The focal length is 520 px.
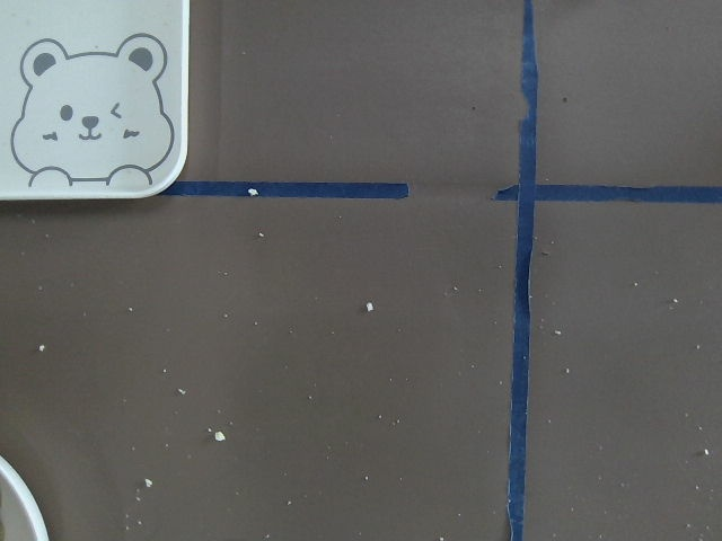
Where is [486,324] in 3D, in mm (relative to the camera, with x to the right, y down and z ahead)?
(77, 34, 322)

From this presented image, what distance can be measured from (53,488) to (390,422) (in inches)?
9.17

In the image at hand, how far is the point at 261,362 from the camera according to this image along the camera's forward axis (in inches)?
13.27

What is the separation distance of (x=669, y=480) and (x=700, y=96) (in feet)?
0.757

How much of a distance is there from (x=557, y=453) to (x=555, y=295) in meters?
0.096

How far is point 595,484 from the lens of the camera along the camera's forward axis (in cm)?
31.3

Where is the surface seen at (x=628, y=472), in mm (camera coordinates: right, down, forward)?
(160, 122, 312)

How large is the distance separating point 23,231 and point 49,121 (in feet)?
0.255

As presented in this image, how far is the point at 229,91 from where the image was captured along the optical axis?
34.3 cm

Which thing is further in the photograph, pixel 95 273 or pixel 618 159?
pixel 95 273

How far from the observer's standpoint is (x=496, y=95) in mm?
325

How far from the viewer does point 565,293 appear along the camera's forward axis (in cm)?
31.8

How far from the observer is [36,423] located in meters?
0.353

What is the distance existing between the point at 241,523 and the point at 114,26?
0.341 metres

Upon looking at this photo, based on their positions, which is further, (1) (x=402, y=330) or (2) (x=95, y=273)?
(2) (x=95, y=273)

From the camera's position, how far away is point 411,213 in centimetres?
32.9

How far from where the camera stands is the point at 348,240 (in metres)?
0.333

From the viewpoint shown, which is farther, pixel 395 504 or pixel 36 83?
pixel 36 83

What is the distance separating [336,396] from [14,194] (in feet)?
0.839

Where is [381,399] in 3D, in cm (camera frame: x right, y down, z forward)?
(1.2, 8.2, 32.8)

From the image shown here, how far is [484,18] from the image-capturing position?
326 millimetres
